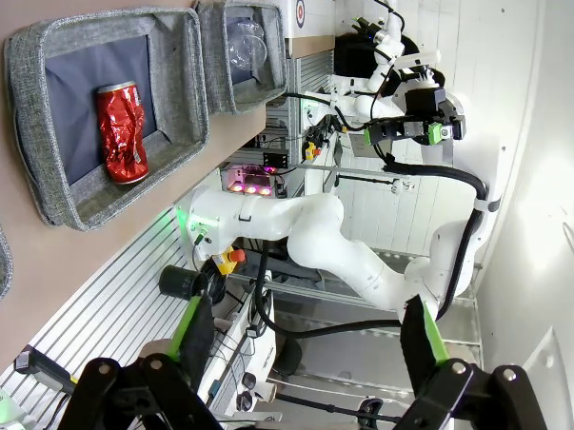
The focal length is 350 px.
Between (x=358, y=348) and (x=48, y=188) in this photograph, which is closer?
(x=48, y=188)

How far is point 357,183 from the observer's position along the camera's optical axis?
3.59 metres

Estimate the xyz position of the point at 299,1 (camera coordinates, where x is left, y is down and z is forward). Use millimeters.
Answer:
(-61, -1117, 1566)

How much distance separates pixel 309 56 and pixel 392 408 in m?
2.93

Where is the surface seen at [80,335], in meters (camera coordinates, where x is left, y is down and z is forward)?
(0.404, 0.233, 0.561)

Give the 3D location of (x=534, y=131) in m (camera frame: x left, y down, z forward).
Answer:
(-2.315, -0.790, 2.585)

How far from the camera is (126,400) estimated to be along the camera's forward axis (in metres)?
0.09

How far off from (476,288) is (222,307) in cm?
361.3

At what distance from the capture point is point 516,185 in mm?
2976

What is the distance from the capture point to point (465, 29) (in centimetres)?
252.6

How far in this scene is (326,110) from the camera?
197.1 centimetres

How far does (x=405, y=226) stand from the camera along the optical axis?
145.16 inches

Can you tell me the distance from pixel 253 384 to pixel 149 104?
1.15 m

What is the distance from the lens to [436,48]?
2.71 metres

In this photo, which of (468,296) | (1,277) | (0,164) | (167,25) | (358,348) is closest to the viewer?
(1,277)

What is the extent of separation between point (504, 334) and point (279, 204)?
115.88 inches

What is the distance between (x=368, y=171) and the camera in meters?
3.11

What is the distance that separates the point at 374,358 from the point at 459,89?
2732 millimetres

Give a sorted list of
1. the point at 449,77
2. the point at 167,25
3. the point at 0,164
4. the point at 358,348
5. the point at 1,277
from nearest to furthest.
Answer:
the point at 1,277
the point at 0,164
the point at 167,25
the point at 449,77
the point at 358,348

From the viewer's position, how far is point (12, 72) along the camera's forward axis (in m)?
0.23

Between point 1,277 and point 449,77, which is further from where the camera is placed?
point 449,77

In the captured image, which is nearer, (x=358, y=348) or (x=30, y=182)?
(x=30, y=182)

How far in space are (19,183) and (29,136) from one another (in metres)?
0.06
